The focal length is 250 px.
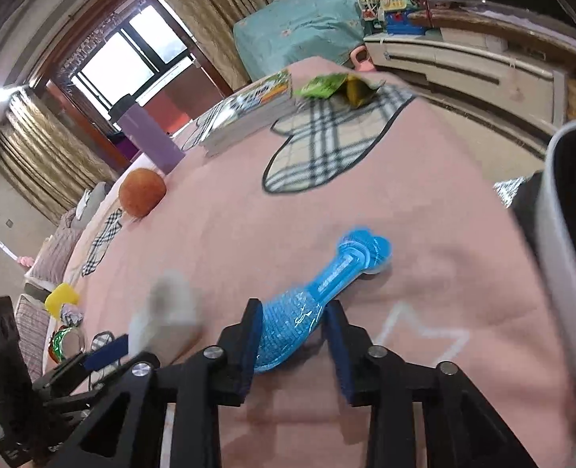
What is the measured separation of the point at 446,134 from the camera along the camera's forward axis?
152mm

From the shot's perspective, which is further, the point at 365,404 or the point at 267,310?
the point at 267,310

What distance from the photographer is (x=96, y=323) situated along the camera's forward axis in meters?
0.273

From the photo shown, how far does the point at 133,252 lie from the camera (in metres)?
0.322

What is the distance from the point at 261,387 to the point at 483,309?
0.393 feet

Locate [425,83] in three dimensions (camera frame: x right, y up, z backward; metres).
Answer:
(0.730, 0.816, -0.979)

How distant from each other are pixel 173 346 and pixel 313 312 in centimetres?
10.3

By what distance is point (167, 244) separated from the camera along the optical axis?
27.2 centimetres

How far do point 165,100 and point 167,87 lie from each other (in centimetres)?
20.7

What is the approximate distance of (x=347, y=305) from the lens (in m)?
0.123

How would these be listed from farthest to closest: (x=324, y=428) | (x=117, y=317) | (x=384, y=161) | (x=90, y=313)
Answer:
(x=90, y=313) > (x=117, y=317) > (x=384, y=161) > (x=324, y=428)

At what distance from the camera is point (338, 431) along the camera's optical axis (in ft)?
0.275

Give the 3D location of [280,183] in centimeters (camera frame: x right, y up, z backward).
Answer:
(-0.7, 4.6, -22.0)

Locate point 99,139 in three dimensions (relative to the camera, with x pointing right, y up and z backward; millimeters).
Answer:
(-1962, 1009, -1848)

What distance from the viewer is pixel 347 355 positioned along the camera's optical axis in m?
0.076

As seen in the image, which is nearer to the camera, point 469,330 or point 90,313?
point 469,330

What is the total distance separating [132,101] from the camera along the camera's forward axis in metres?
0.355

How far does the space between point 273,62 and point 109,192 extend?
1771mm

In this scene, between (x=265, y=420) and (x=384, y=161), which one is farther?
(x=384, y=161)

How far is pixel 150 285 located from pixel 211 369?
21.6cm

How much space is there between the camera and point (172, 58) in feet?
8.729

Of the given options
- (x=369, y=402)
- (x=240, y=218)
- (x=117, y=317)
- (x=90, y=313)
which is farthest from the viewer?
(x=90, y=313)
